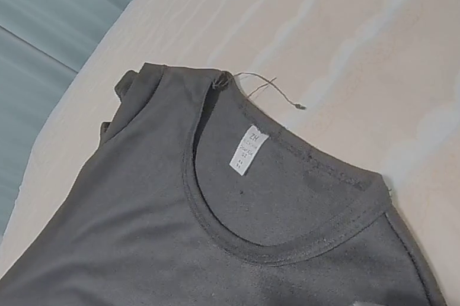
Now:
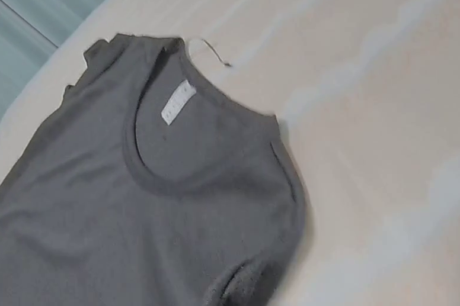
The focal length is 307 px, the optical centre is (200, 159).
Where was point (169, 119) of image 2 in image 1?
[241, 170]
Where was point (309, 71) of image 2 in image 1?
[403, 118]
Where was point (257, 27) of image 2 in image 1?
[322, 59]
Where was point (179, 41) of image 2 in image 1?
[227, 75]
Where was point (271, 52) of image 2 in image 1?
[349, 92]
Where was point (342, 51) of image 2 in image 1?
[437, 94]
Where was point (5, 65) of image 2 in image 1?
[24, 97]
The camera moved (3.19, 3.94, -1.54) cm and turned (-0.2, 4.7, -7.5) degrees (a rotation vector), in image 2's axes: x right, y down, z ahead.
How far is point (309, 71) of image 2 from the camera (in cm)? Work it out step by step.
Match in image 1: (403, 118)
Lens distortion: too large to triangulate
Estimated depth ≈ 15.7 cm
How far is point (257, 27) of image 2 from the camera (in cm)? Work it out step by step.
Match in image 1: (322, 59)
Lens distortion: too large to triangulate
Estimated depth ≈ 21.5 cm
